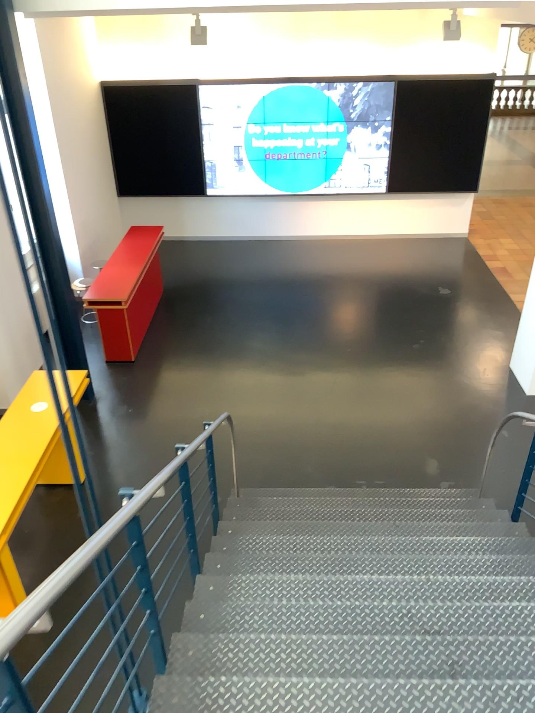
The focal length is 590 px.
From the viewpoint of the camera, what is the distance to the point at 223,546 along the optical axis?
3.74m

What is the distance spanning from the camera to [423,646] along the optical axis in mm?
2498

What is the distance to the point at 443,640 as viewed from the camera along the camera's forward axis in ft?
8.35

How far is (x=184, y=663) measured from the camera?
91.8 inches

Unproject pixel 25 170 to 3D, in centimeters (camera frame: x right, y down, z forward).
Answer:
(-56, -42, 139)

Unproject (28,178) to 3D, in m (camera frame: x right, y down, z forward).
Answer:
(-0.56, -0.40, 1.40)

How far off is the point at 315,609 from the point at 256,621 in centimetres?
30

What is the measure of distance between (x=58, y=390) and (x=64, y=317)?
0.68 ft

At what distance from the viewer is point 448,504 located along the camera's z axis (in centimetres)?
462

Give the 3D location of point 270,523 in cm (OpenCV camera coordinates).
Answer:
(3, 123, 419)

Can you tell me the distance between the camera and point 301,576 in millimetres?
3254

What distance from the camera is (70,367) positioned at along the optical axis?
161 cm

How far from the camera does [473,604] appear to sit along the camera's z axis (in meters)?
2.89

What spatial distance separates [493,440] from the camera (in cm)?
466
